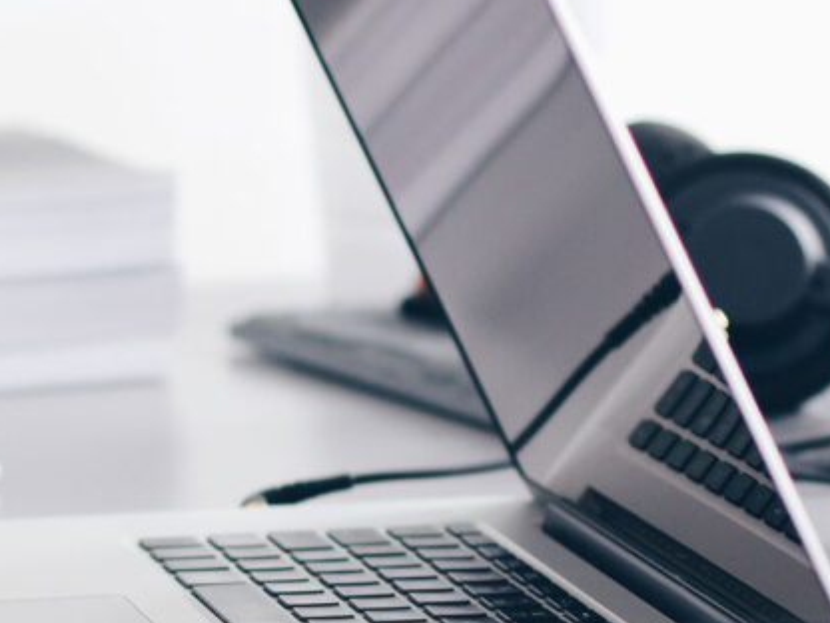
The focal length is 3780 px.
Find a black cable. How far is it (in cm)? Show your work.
Pixel: (362, 478)
Opposite edges: (244, 500), (511, 464)
Size in pixels = sqrt((511 - 244)^2 + (500 - 464)^2) = 269 px
Actual size: about 9.2 cm
Depth = focal length * actual size / size in pixels = 3780 * 9.2 / 269 = 129.3 cm
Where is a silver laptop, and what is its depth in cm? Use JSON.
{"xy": [364, 580], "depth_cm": 113.8}
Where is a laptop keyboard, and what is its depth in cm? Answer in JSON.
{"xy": [394, 622], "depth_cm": 108.8}
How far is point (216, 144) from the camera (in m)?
2.086
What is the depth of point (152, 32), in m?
2.041
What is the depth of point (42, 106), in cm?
201.4
